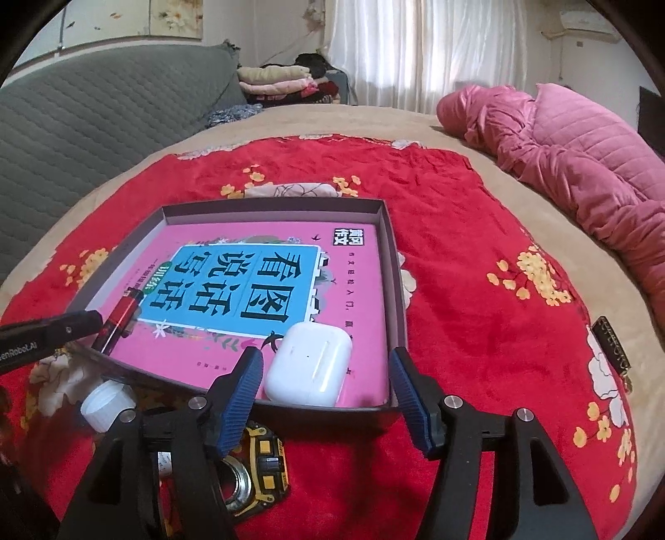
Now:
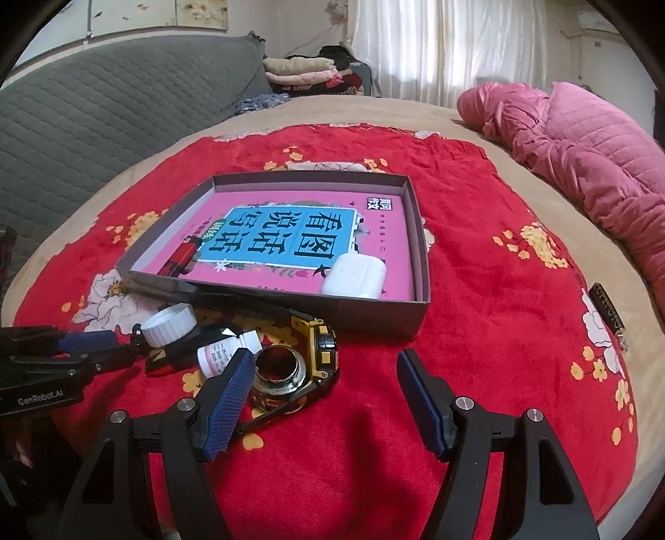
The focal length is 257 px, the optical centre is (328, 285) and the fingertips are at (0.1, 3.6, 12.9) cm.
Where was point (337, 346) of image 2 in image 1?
[284, 460]
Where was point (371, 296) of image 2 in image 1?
[327, 398]
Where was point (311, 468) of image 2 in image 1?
out of view
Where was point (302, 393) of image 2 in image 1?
[248, 514]
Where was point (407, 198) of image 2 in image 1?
[382, 228]
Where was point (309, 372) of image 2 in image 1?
[254, 490]
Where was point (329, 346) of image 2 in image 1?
[272, 468]
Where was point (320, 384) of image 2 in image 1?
[267, 506]
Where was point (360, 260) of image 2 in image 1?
[317, 334]
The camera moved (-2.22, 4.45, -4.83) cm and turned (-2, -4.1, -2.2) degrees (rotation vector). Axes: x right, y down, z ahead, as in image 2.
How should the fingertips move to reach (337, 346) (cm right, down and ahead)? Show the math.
Match in image 1: (284, 460)
Lens distortion: too large to triangulate
Depth ≈ 15.2 cm
Right of the camera = (x − centre x) × depth / focal length = (337 − 328) × 15.2 / 257 = 0.5 cm
Down from the camera = (y − centre y) × depth / focal length = (346 − 285) × 15.2 / 257 = 3.6 cm
From the fingertips = (right, down, depth) − fingertips = (0.5, 3.6, 15.2) − (0.1, 3.6, 12.9) = (0.4, 0.0, 2.3) cm
If I closed now, would that point be between the fingertips? no
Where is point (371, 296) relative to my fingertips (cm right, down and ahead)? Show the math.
Match in image 1: (327, 398)
Lens distortion: small
Corrected for the turn = (327, 398) rotated by (2, 4.1, 2.2) degrees = (341, 388)
Disparity in y = 388 − 296 = 92 px
Pixels from centre = 388 − 285 = 103 px
Depth = (focal length × move down − pixels from centre × move ahead) / disparity = (257 × 4.45 − 103 × (-4.83)) / 92 = (1143.65 − (-497.49)) / 92 = 1641.14 / 92 = 17.8 cm
Right of the camera = (x − centre x) × depth / focal length = (371 − 328) × 17.8 / 257 = 3.0 cm
Down from the camera = (y − centre y) × depth / focal length = (296 − 285) × 17.8 / 257 = 0.8 cm
From the fingertips = (right, down, depth) − fingertips = (3.0, 0.8, 17.8) − (0.1, 3.6, 12.9) = (2.9, -2.8, 4.9) cm
If I closed now, would that point be between the fingertips? no
